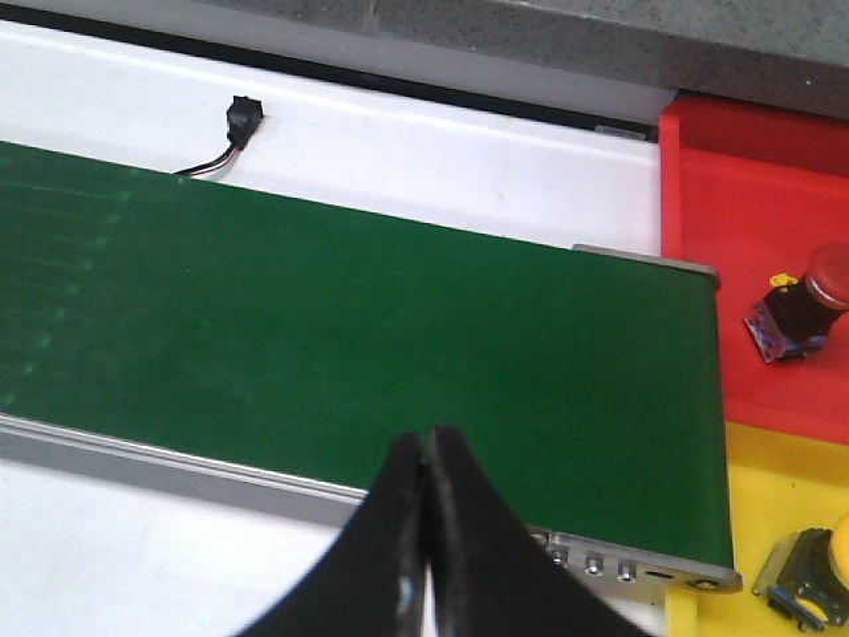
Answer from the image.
depth of the red button
I need it in inches. Return JSON. -> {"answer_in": 13.6}
Is the yellow plastic tray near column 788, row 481 to your left, gripper-wise? Return JSON. -> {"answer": false}
camera to the yellow plastic tray distance pls
I need it in inches. Return JSON. -> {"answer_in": 14.1}
The red button — left of the gripper or not? Return JSON. -> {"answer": false}
